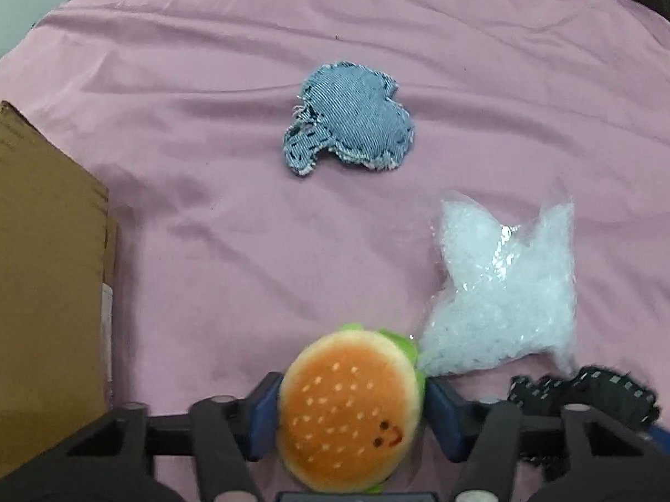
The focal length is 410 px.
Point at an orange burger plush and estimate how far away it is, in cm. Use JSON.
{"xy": [349, 402], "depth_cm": 11.8}
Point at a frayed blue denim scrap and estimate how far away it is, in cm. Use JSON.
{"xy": [349, 115], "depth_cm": 17.9}
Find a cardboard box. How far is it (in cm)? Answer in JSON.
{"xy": [17, 230], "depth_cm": 10.5}
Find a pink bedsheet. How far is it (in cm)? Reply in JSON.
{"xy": [540, 85], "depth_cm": 21.0}
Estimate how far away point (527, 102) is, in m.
0.20
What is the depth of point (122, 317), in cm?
16.6
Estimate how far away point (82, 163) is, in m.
0.19
